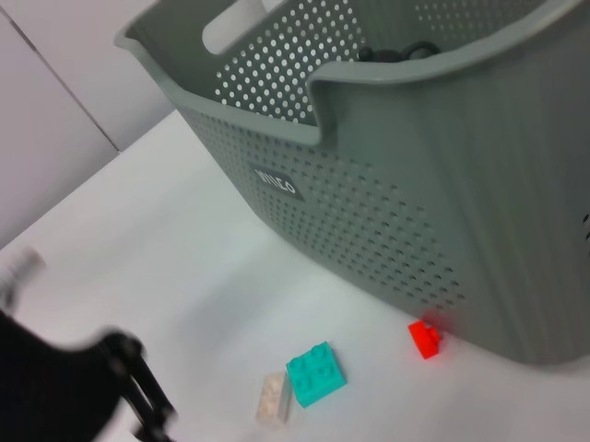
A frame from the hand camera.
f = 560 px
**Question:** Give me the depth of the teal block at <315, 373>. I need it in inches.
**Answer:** Around 13.8 in.

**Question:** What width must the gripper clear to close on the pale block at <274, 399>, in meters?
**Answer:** I'd say 0.021 m.

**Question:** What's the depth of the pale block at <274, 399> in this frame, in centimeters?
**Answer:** It's about 35.6 cm away.

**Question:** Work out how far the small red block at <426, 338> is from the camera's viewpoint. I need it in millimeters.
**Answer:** 327 mm.

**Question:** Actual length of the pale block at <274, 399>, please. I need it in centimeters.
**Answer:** close to 3.4 cm

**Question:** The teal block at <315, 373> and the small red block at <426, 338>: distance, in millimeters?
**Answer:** Roughly 73 mm.

